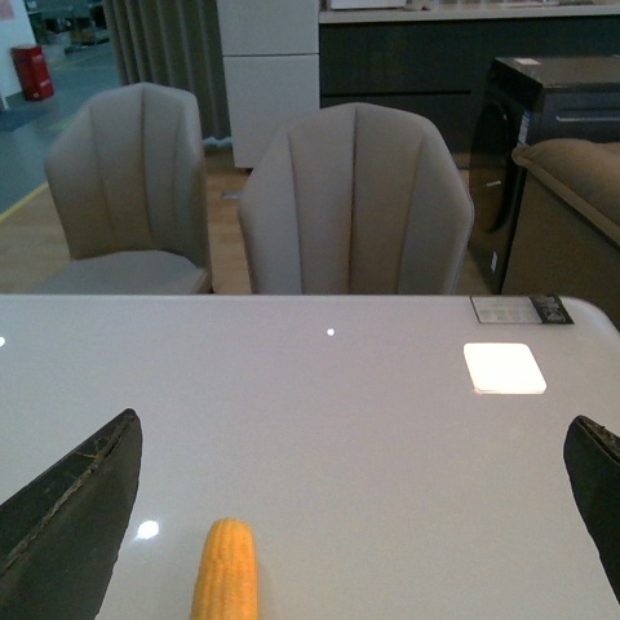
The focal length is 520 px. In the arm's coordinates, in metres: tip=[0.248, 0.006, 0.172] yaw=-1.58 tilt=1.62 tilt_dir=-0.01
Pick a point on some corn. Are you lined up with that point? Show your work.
Corn: pixel (225, 568)
Where the gripper would land if lowered vertically: below the image
Gap right in the image ≈ -0.079 m
Gap up in the image ≈ 0.167 m
Image right, in the arm's axes = (cos(yaw), sin(yaw)) = (cos(-1.58), sin(-1.58)) = (-0.009, -1.000)
Image up, in the arm's axes = (-sin(yaw), cos(yaw)) = (1.000, -0.009)
Move = gap right * image right + gap up * image up = -0.079 * (-0.009, -1.000) + 0.167 * (1.000, -0.009) = (0.168, 0.077) m
New position = tip + move = (0.248, 0.006) + (0.168, 0.077) = (0.416, 0.083) m
Length of the move = sqrt(0.168^2 + 0.077^2) = 0.185 m
Lined up (within 0.02 m)? 0.185 >= 0.02, so no
